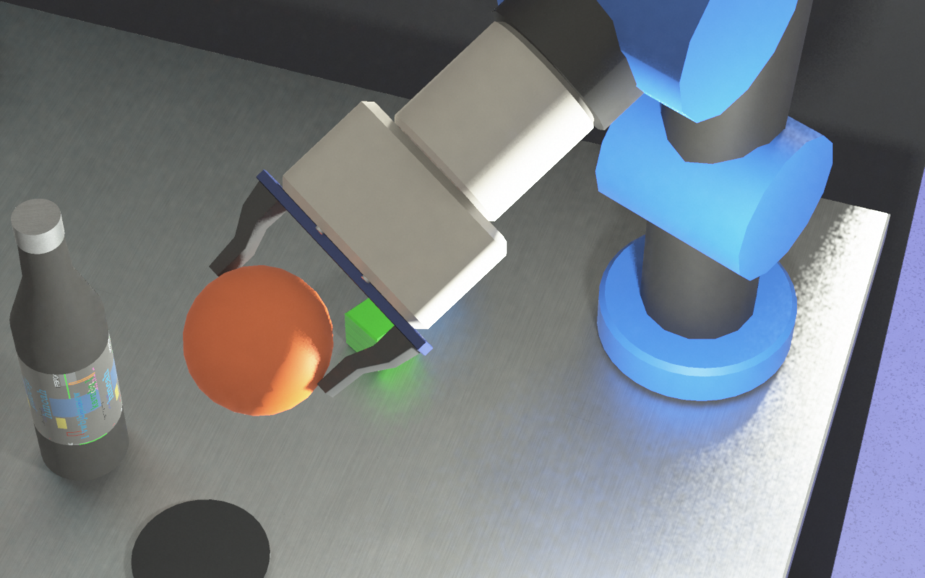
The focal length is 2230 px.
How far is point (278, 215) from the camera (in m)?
1.124
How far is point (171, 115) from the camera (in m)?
1.731
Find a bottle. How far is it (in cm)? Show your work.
Position in the image: (64, 352)
Edge pixels: (15, 348), (108, 329)
Size in pixels = sqrt((108 - 15)^2 + (348 - 329)^2) = 95 px
Physical size: about 5.9 cm
Depth = focal length * physical size / size in pixels = 2230 * 5.9 / 95 = 138.5 cm
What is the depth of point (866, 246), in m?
1.643
